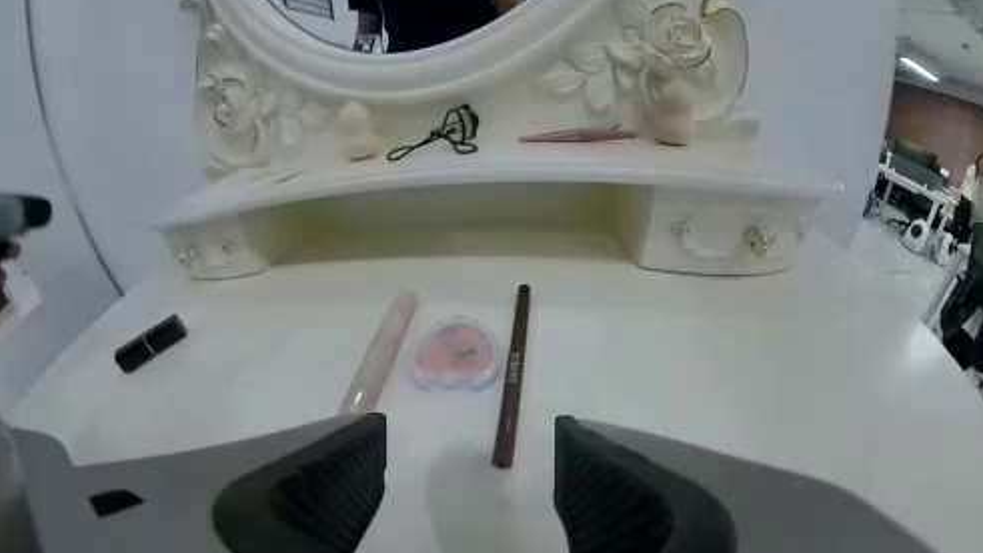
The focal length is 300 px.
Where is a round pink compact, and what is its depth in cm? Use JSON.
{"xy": [457, 351], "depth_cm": 17.8}
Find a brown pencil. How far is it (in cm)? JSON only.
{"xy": [513, 375], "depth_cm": 15.6}
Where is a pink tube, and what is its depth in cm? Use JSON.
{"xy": [377, 351], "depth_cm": 17.9}
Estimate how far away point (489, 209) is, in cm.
33.0
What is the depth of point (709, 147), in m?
0.228
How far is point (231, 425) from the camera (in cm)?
14.4
